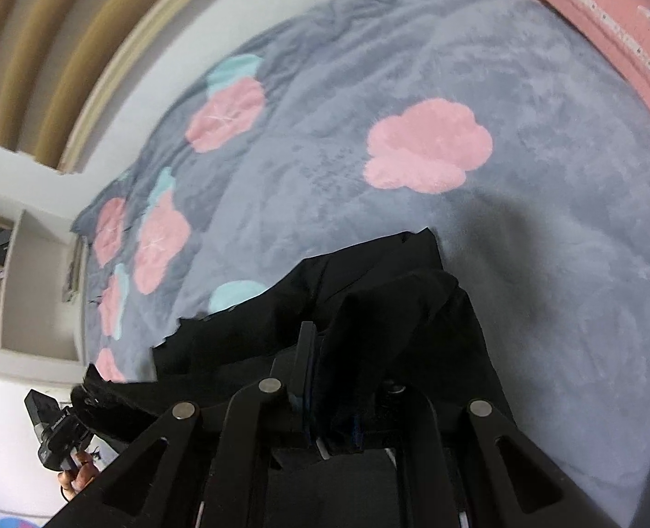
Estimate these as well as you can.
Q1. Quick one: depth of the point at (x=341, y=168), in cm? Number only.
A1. 33.3

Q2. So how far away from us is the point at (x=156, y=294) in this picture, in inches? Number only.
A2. 19.8

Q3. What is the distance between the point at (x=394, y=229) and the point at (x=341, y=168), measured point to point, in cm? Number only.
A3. 11.0

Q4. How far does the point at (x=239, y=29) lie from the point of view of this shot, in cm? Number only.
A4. 46.7

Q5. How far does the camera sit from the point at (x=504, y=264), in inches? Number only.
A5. 8.6

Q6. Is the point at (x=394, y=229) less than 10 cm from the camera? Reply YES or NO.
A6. NO

